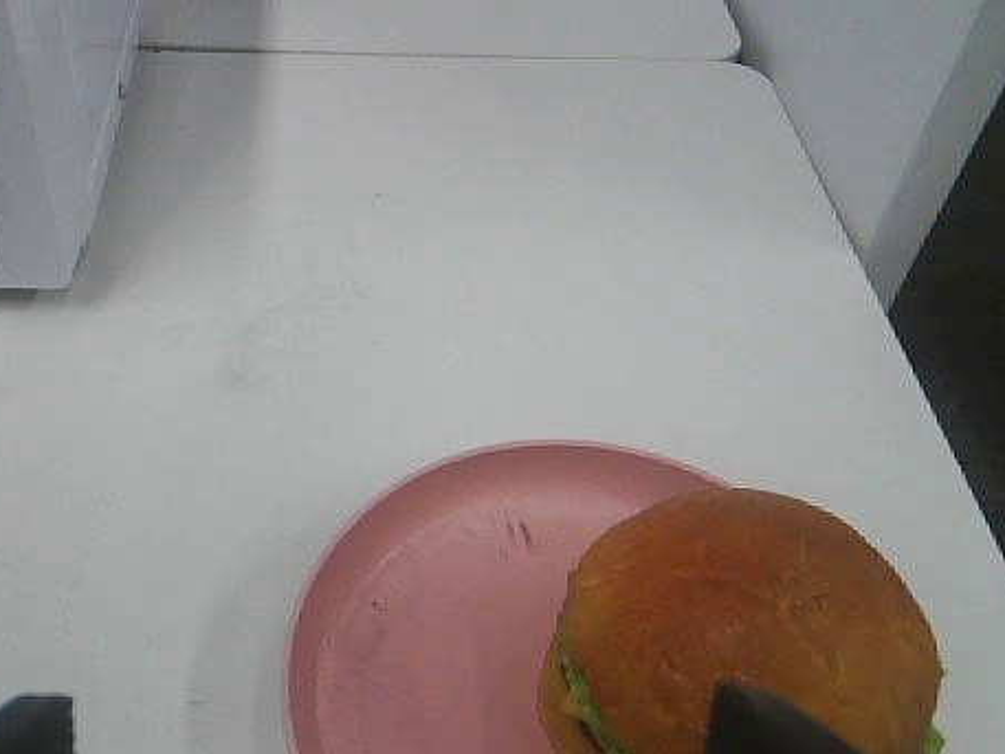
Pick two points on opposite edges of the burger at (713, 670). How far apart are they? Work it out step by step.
Physical span ~ 11.9 cm
Opposite edges: (546, 727), (917, 602)
Apparent span = sqrt((917 - 546)**2 + (727 - 602)**2) = 391 px
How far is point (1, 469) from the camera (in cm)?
46.1
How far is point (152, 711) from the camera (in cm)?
39.2
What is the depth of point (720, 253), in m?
0.57
